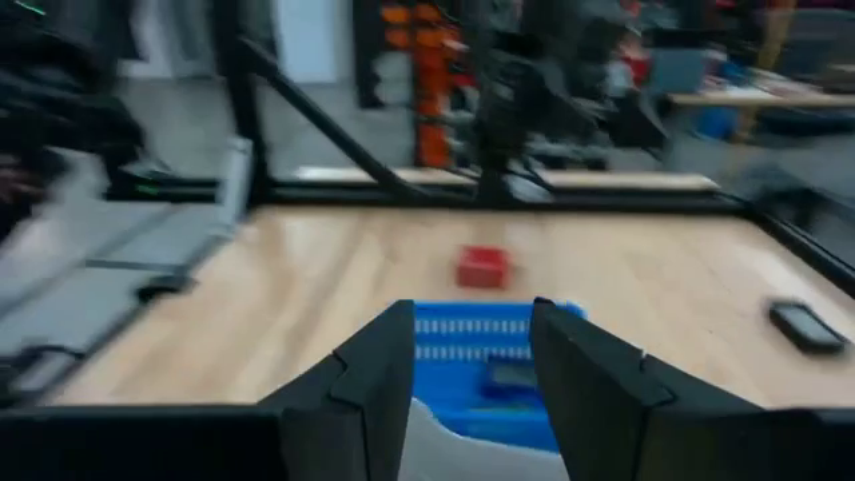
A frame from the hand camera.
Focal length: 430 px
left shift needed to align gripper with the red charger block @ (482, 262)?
No
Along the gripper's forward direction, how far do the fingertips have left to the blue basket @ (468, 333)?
201 millimetres in the pointing direction.
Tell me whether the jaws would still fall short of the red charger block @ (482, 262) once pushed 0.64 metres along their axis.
No
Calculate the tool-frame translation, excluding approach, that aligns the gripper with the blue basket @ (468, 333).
In the end effector's frame, pointing the fingers straight at the blue basket @ (468, 333) calls for a shift of 20 millimetres right and 133 millimetres down.
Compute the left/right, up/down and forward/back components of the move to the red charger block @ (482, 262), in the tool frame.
Go 45 millimetres right, 123 millimetres down and 322 millimetres forward.
